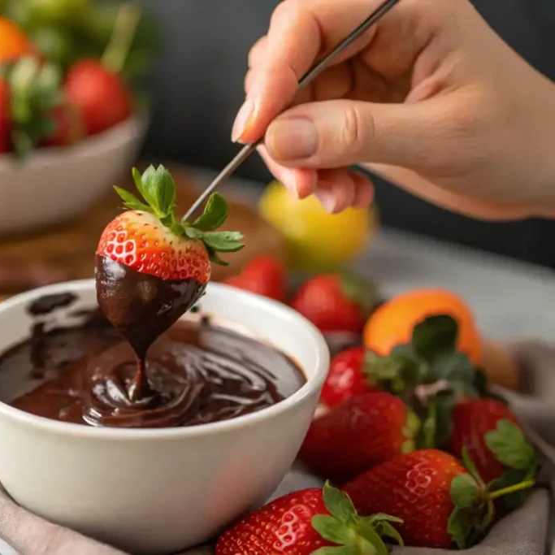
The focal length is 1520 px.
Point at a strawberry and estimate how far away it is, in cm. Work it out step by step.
Pixel: (430, 497)
Edges: (347, 484), (533, 484)
Size in pixels = 533 - 347 = 186 px
Actual size ≈ 6.3 cm
Distance = focal length · actual size / size in pixels = 1520 · 6.3 / 186 = 51.5 cm
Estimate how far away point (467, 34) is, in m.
0.576
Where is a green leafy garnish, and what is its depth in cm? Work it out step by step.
Pixel: (166, 207)
Edges: (134, 180), (242, 247)
Size in pixels = √((242 - 134)² + (247 - 180)²) = 127 px
Actual size ≈ 4.1 cm
Distance = focal length · actual size / size in pixels = 1520 · 4.1 / 127 = 49.1 cm
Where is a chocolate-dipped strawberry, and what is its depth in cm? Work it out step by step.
Pixel: (155, 262)
Edges: (129, 396), (172, 177)
Size in pixels = √((172 - 129)² + (396 - 177)²) = 223 px
Actual size ≈ 7.2 cm
Distance = focal length · actual size / size in pixels = 1520 · 7.2 / 223 = 49.1 cm
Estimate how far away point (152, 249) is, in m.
0.483
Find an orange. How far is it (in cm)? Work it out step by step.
Pixel: (414, 314)
Edges: (367, 320), (474, 322)
Size in pixels = √((474 - 367)² + (322 - 320)²) = 107 px
Actual size ≈ 4.5 cm
Distance = focal length · actual size / size in pixels = 1520 · 4.5 / 107 = 63.9 cm
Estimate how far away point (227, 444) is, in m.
0.478
